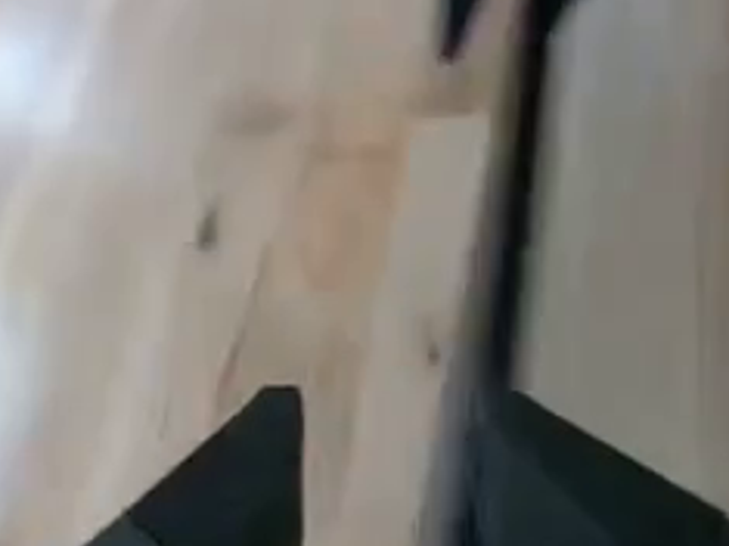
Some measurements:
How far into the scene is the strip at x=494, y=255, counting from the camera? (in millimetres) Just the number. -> 304
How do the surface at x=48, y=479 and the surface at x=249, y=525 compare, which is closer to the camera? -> surface at x=249, y=525
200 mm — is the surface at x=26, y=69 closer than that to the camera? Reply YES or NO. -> NO.
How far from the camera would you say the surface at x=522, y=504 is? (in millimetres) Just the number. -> 88
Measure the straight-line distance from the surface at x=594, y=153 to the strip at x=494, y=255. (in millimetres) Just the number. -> 44
